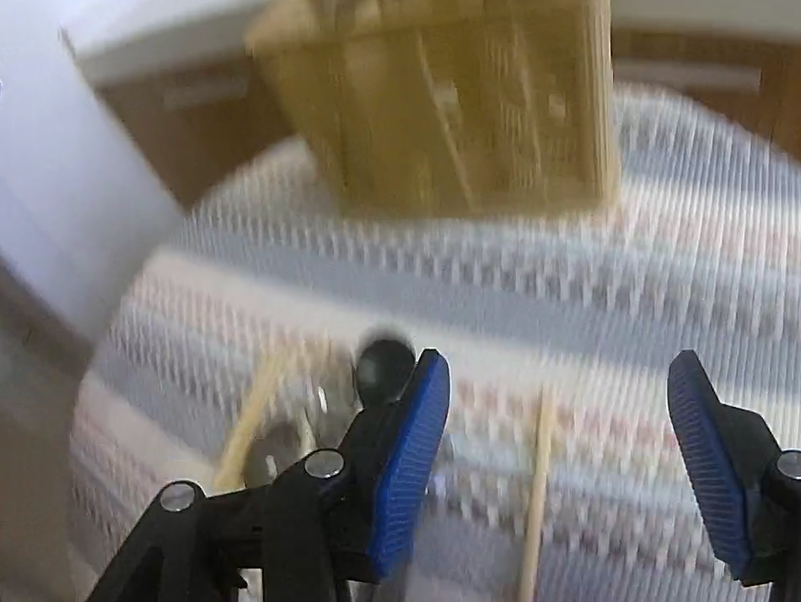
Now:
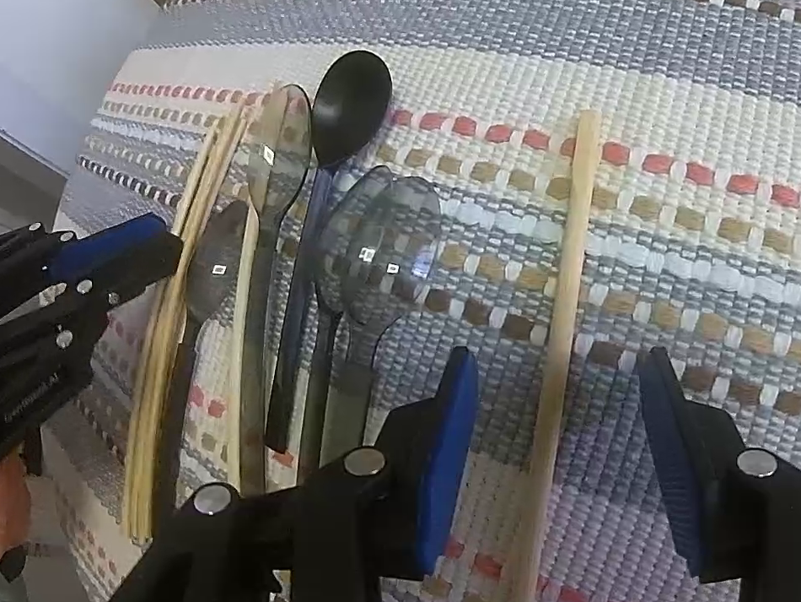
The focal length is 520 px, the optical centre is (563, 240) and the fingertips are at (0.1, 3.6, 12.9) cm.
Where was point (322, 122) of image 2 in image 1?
[366, 379]
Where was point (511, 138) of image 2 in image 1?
[497, 400]
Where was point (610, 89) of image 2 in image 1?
[562, 366]
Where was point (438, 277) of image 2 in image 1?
[452, 489]
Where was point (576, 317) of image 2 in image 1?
[542, 517]
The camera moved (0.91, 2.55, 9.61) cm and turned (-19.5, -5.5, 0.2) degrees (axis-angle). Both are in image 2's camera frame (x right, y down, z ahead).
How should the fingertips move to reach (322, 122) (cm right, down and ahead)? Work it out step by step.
In image 1: (366, 379)
Lens distortion: large, but it mostly cancels out here
With the camera's turn undone = (366, 379) rotated by (19.5, 5.5, -0.2) degrees = (427, 198)
Disparity in x = 427 - 322 = 105 px
Pixels from centre = 427 - 563 = -136 px
Depth = (focal length * move right - pixels from centre * move ahead) / disparity = (520 * 0.91 - (-136) * 9.61) / 105 = (473.2 - (-1306.96)) / 105 = 1780.16 / 105 = 17.0 cm
Right of the camera ≈ -8.7 cm
Down from the camera ≈ -4.3 cm
Offset = (right, down, depth) - fingertips = (-8.7, -4.3, 17.0) - (0.1, 3.6, 12.9) = (-8.8, -7.9, 4.1) cm
Would the fingertips close on that exact spot? no
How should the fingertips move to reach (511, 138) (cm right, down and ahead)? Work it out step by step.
In image 1: (497, 400)
Lens distortion: too large to triangulate
Depth ≈ 16.5 cm
Right of the camera = (x - centre x) * depth / focal length = (511 - 563) * 16.5 / 520 = -1.6 cm
Down from the camera = (y - centre y) * depth / focal length = (138 - 240) * 16.5 / 520 = -3.2 cm
Offset = (right, down, depth) - fingertips = (-1.6, -3.2, 16.5) - (0.1, 3.6, 12.9) = (-1.7, -6.8, 3.6) cm
Would the fingertips close on that exact spot? no
